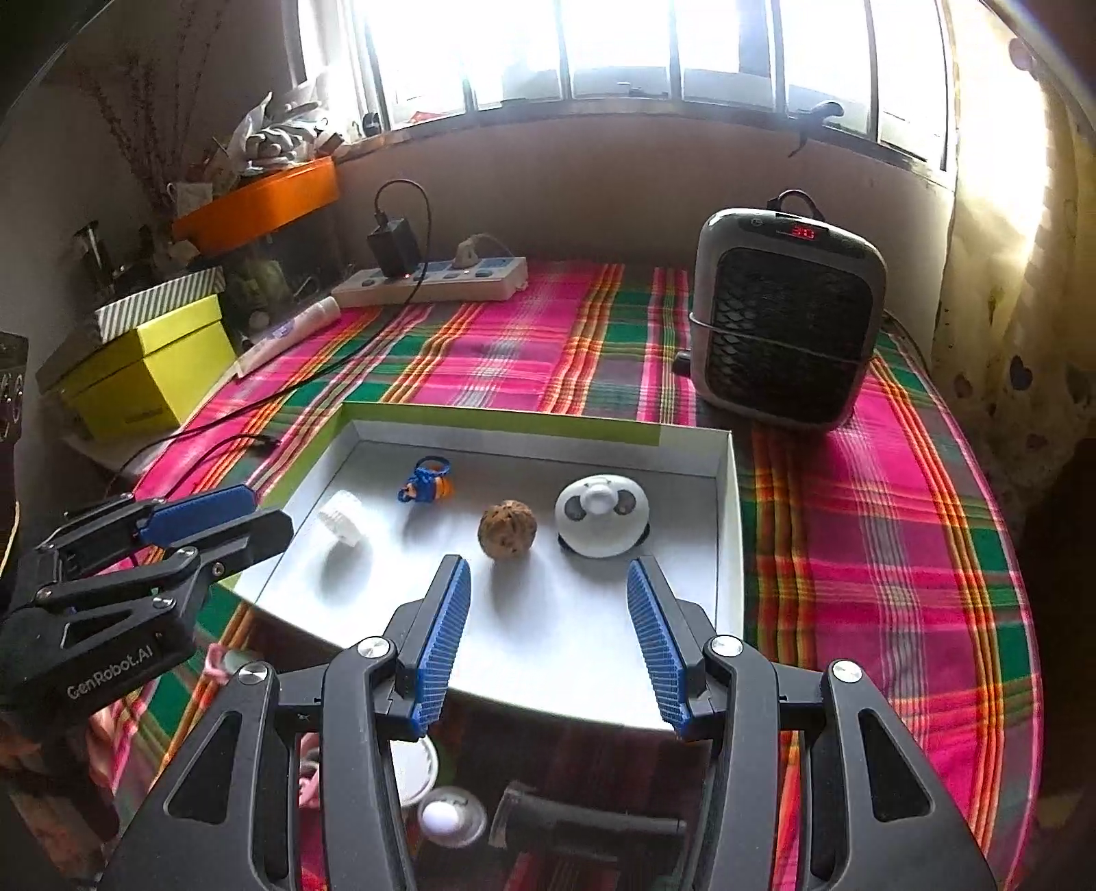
Edge to edge, how wide is the walnut at 507,530? A rough figure will do.
1 in
Report the point-to-point distance between the grey heater at 788,316 and the power strip at 432,282. A rough figure will do.
15 in
Need the farther of the walnut at 507,530 and the power strip at 432,282 from the camera.
the power strip
Please tell me the depth of the grey heater at 788,316 as seen from the camera. A rough figure will do.
8 in
Which is farther from the spot the photo was taken from, the white ribbed cap at 343,519 or the shallow white tray at 521,439?
the shallow white tray
